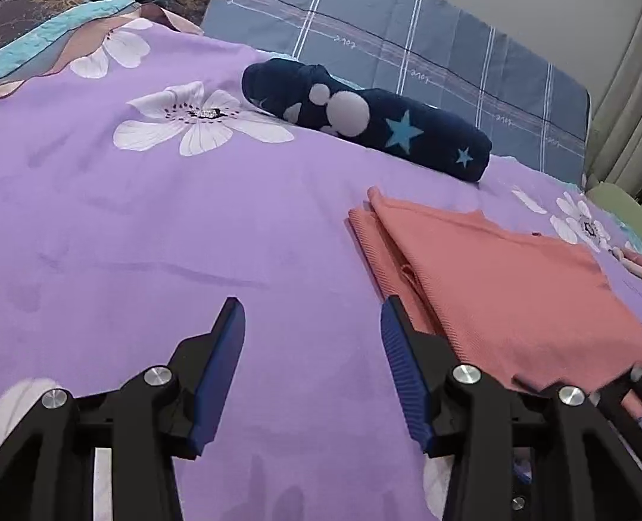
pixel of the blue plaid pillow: (408, 30)
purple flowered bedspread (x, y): (80, 214)
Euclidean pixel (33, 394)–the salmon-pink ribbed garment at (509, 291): 0.348m.
